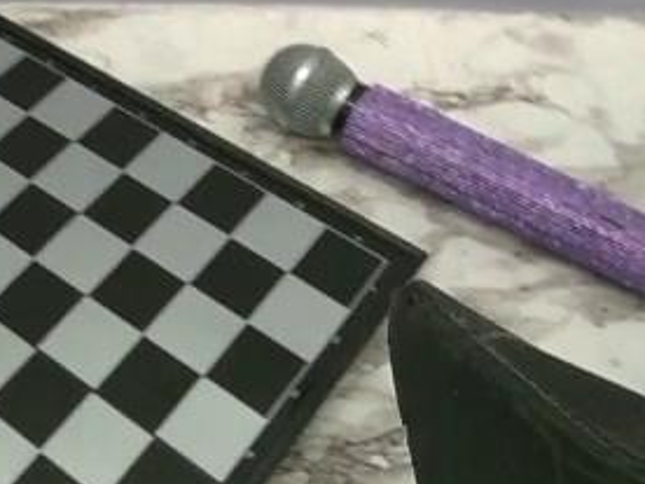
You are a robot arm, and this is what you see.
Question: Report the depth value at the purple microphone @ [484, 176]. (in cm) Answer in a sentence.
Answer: The distance from the camera to the purple microphone @ [484, 176] comes out to 49.4 cm.

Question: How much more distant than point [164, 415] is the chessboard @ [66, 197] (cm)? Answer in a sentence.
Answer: Subtracting the depth of point [164, 415] from that of the chessboard @ [66, 197] gives 6.2 cm.

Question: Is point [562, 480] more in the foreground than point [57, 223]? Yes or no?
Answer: Yes.

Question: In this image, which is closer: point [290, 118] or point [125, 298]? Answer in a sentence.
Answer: Between point [290, 118] and point [125, 298], the one that comes first in depth is point [125, 298].

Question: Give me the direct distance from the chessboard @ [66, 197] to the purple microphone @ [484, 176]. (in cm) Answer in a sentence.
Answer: The actual distance between the chessboard @ [66, 197] and the purple microphone @ [484, 176] is close to 21.9 cm.

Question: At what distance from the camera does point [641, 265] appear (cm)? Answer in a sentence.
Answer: In this image, the depth of point [641, 265] is roughly 48.0 cm.

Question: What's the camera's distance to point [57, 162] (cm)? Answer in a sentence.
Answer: From where the picture was taken, point [57, 162] is about 48.6 cm away.

